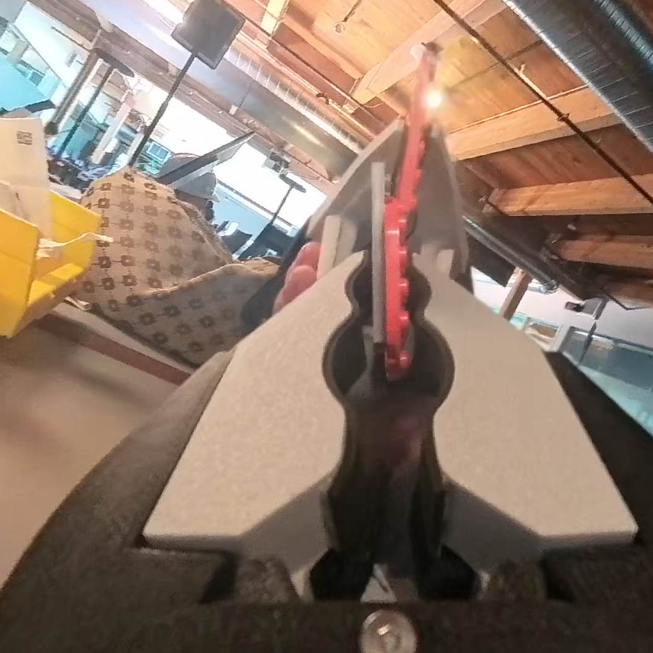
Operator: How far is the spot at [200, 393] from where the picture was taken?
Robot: It's 9 cm away.
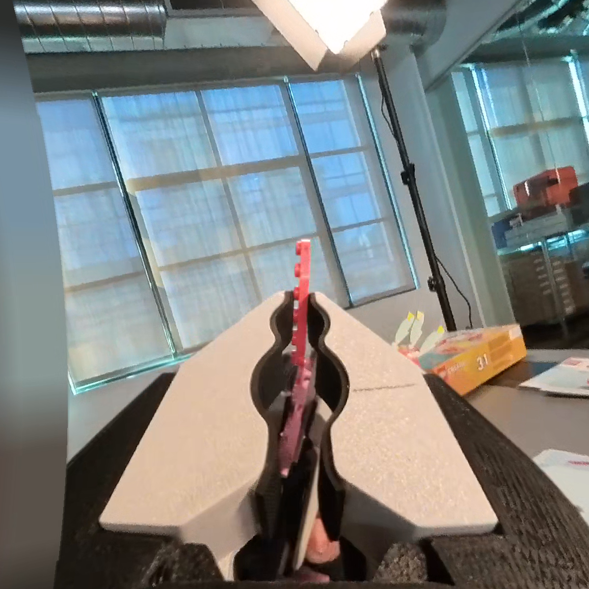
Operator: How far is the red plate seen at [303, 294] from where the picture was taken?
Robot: It's 14 cm away.
